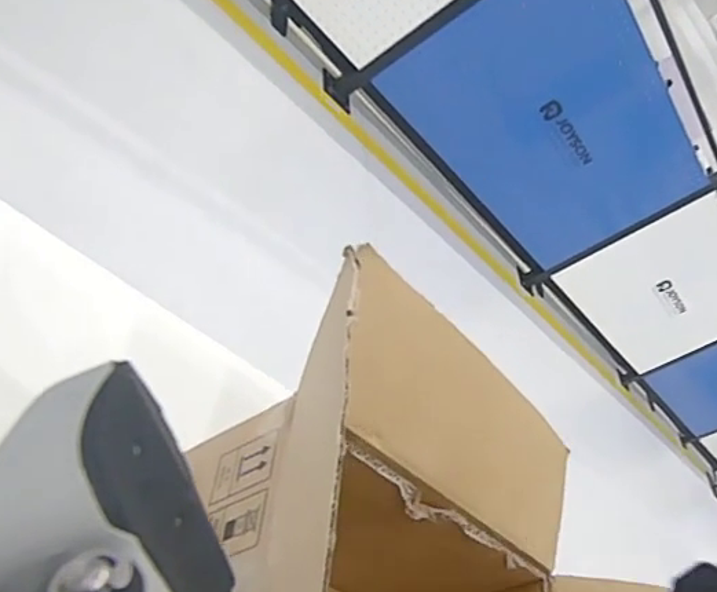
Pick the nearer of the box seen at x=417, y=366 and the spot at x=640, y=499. the box seen at x=417, y=366
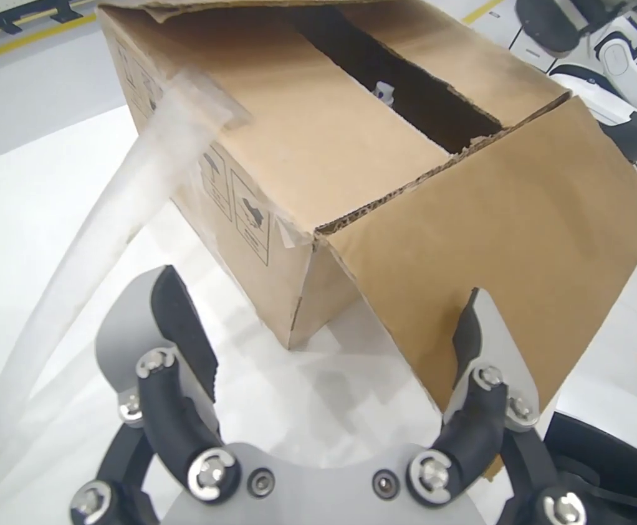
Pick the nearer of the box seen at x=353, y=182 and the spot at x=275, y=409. the box seen at x=353, y=182
